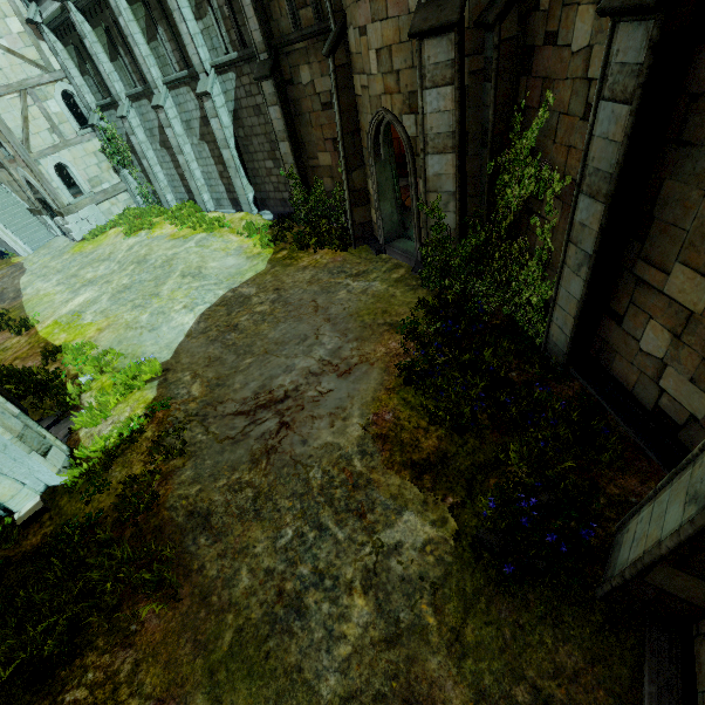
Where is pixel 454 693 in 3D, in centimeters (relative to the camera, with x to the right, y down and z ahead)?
(117, 392, 424)

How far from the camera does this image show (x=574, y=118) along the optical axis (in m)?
6.10

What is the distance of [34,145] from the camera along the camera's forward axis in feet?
65.4

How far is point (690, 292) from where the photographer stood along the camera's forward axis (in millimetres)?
4754

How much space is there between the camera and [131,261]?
16671 mm

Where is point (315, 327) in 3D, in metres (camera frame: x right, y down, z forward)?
(-0.99, -0.67, 10.04)

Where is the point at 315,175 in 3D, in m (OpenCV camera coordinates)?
(-1.46, -6.97, 14.87)

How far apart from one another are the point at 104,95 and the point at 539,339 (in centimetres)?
2503

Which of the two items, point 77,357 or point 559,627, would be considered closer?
point 559,627

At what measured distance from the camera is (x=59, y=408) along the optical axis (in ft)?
32.2

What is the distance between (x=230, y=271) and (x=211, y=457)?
8.55m

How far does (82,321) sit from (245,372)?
781 cm

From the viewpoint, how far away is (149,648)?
5.02 m

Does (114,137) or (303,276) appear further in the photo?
(114,137)

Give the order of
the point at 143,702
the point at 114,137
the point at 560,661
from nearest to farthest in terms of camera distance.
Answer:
the point at 560,661, the point at 143,702, the point at 114,137

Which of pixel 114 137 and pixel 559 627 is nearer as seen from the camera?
pixel 559 627

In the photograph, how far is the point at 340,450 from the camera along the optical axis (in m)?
6.89

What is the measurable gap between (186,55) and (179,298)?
1048cm

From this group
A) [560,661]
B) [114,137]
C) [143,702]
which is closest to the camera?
[560,661]

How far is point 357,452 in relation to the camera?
6.76 metres

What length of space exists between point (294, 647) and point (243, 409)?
15.3 ft

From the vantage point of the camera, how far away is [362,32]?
8.80 meters

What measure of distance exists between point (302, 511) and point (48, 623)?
3832mm
